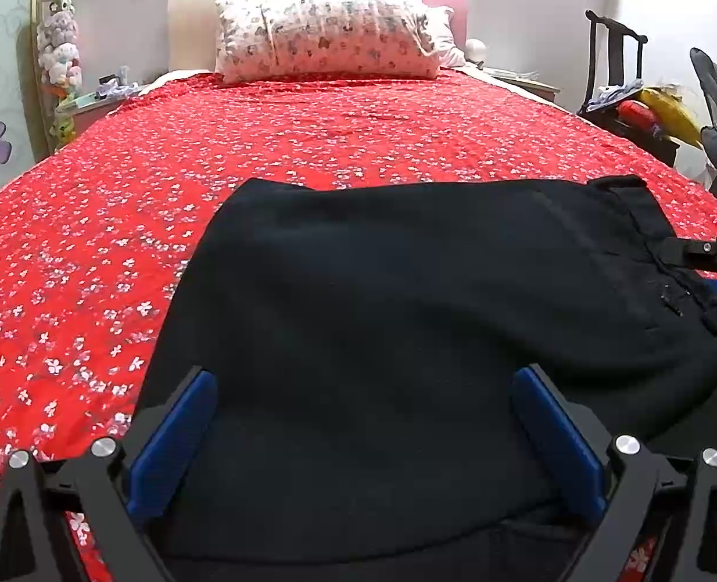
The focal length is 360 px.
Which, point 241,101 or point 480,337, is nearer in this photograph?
point 480,337

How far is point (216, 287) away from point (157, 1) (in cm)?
194.1

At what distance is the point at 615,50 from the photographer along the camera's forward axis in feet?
3.92

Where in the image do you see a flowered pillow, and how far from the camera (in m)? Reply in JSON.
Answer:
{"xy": [328, 39], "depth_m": 0.851}

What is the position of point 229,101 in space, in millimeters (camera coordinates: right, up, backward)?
(-314, 451, -733)

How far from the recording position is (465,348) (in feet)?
0.41

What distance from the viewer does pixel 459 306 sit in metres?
0.14

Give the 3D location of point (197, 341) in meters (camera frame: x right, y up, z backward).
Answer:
(-0.064, -0.021, -0.131)

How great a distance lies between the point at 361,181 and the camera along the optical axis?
0.34m

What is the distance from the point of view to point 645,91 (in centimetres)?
99.8

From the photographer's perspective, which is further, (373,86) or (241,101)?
(373,86)

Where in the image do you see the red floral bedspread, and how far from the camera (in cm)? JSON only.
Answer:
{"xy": [78, 271], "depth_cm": 21.9}

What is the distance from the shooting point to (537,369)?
103 mm

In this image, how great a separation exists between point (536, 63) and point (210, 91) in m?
1.82

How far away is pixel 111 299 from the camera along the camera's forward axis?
0.19 metres

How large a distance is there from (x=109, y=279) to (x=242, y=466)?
0.20m

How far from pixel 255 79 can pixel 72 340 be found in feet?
3.29

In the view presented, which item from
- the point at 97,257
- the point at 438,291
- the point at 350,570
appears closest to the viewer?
the point at 350,570

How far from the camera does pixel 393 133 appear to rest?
1.616 feet
